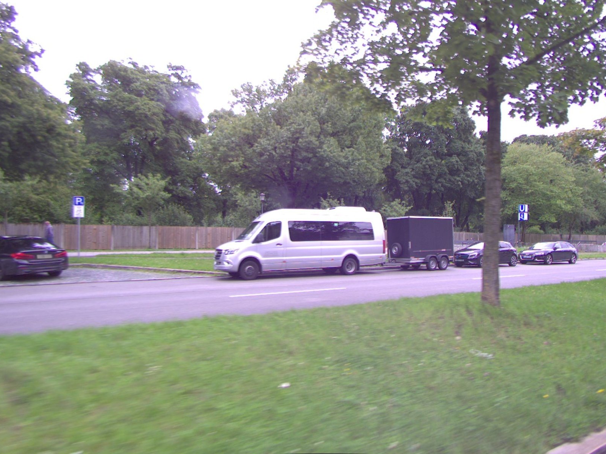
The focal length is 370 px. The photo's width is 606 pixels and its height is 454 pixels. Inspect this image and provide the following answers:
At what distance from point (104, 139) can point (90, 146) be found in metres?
1.30

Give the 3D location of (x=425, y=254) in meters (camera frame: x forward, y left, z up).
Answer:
(17.51, -5.89, -1.26)

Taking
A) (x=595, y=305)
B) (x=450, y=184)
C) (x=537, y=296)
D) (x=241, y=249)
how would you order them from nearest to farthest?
(x=595, y=305) < (x=537, y=296) < (x=241, y=249) < (x=450, y=184)

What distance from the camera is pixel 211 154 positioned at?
784 inches

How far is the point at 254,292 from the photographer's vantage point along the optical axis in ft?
30.2

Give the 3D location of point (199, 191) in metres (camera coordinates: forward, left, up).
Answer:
(37.36, 10.04, 3.37)

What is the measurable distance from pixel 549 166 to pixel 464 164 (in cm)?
983

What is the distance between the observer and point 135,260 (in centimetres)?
1734

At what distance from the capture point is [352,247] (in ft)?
51.0

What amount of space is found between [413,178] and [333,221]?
3260 cm

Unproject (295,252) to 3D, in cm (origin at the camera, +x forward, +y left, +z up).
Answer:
(1445, 25, -94)

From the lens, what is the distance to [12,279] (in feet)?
42.7

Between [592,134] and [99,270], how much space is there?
17.1m

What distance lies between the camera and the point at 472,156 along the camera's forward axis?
45803 millimetres

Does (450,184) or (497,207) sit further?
(450,184)

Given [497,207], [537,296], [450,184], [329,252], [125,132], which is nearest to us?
[497,207]

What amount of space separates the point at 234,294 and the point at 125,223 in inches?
938

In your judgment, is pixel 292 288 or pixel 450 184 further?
pixel 450 184

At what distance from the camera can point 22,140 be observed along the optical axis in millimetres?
16381

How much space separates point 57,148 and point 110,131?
17.5 metres

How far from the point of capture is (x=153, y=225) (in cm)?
3054

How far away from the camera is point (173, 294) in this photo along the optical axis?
920 cm

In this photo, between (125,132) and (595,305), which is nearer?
(595,305)
